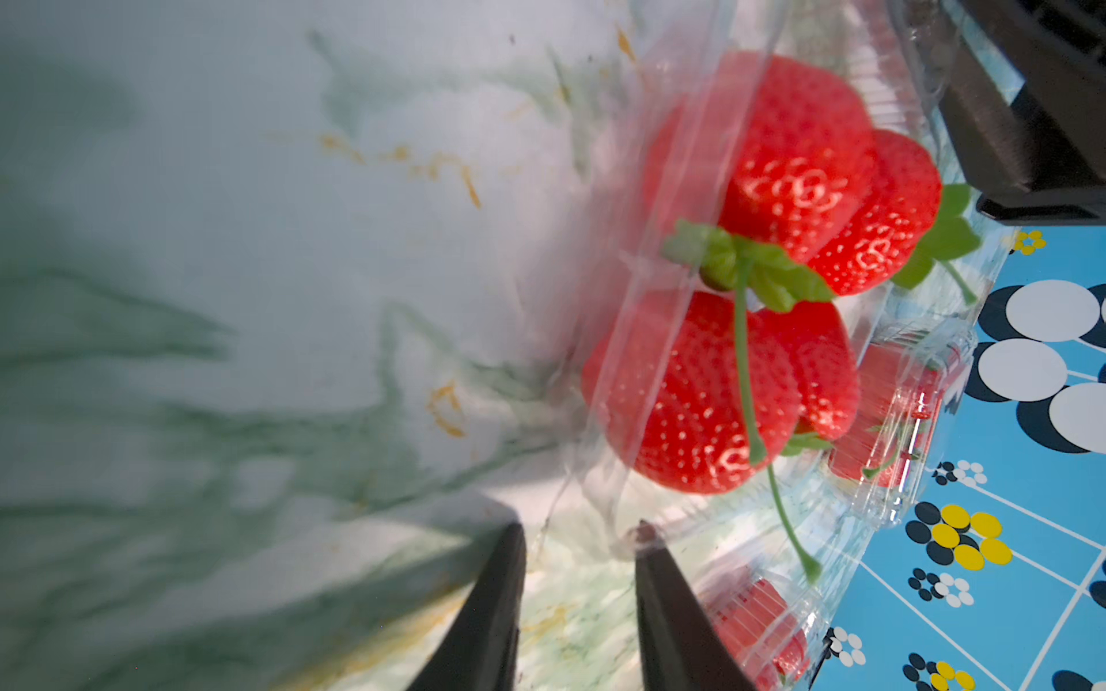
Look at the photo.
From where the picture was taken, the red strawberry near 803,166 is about 7.3 cm away.
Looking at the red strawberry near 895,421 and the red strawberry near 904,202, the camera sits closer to the red strawberry near 904,202.
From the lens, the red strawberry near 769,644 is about 18.1 cm away.
